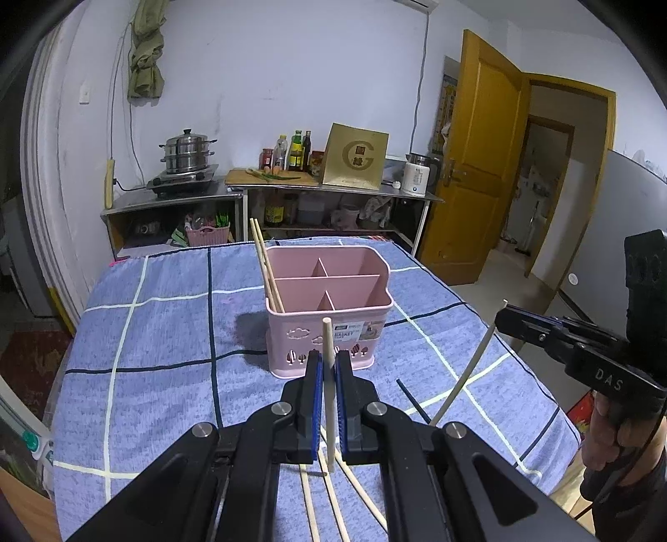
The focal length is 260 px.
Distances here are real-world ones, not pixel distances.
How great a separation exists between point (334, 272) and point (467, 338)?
0.908ft

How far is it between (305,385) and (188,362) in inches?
11.34

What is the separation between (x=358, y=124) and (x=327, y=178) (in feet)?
1.962

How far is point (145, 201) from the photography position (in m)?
0.911

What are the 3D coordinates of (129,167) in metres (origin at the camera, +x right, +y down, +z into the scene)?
(-1.137, -0.700, 0.978)

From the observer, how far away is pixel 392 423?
7.1cm

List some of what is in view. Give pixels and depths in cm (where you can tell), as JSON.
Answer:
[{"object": "blue checked cloth", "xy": [167, 334], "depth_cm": 33.6}, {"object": "kettle", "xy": [417, 177], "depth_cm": 124.1}, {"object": "steamer pot", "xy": [188, 152], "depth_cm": 96.0}, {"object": "pale chopstick", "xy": [471, 367]}, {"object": "orange door", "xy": [488, 159], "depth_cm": 135.3}, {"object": "pink divided utensil basket", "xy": [375, 338], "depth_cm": 32.3}]

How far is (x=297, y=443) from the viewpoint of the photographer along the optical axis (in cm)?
6.9

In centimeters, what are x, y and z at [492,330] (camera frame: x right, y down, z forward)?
(11.7, 2.8, 15.8)

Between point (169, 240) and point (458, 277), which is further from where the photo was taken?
point (458, 277)

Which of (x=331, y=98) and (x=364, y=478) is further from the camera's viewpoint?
(x=331, y=98)

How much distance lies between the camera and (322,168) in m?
1.177

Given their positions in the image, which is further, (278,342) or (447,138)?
(447,138)

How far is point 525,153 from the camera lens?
238.6 cm

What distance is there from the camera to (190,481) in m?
0.044

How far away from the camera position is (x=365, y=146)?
1.070m

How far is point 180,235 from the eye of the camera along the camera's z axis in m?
1.117

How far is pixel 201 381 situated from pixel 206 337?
8.2 centimetres
